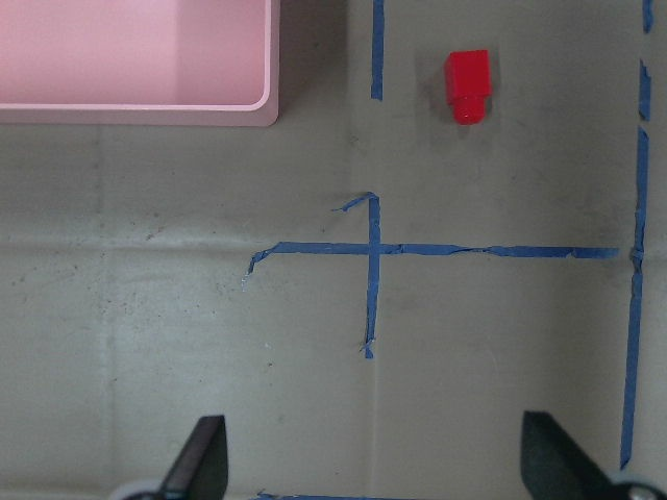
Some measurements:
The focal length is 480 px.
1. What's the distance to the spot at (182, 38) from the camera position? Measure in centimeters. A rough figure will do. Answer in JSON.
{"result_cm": 43}
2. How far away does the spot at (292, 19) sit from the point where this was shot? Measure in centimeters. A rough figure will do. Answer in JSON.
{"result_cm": 43}
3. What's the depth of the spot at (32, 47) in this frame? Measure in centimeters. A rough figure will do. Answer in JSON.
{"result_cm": 44}
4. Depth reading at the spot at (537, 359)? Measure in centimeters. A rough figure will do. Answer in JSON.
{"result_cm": 44}
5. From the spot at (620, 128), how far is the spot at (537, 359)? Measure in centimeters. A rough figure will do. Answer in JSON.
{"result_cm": 22}
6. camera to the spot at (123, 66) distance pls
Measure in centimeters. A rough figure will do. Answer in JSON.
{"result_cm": 44}
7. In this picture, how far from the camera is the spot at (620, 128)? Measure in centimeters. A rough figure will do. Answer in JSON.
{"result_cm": 43}
